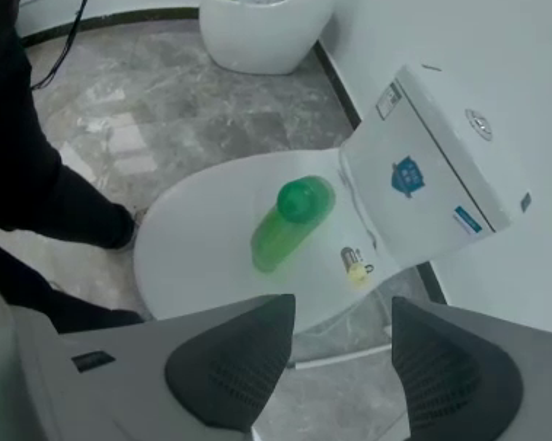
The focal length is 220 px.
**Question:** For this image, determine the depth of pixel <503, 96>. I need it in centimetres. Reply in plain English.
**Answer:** It's about 43.1 cm away.

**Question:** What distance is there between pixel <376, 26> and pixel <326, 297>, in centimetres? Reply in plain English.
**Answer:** That's roughly 141.4 cm.

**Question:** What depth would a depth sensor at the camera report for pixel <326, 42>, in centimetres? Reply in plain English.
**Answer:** Depth: 140.6 cm.

